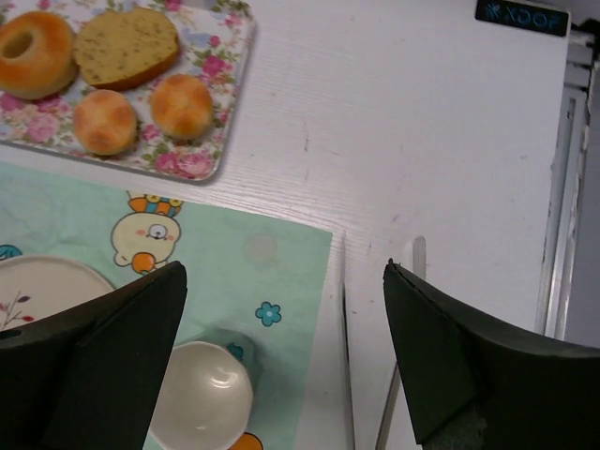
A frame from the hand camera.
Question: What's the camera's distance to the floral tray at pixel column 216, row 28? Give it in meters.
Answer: ~0.419 meters

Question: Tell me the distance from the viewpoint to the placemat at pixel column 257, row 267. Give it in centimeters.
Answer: ~38.9 centimeters

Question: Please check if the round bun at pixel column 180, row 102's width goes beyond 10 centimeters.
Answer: no

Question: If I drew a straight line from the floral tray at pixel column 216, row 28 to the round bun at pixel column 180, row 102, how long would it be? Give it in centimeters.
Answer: ~11.7 centimeters

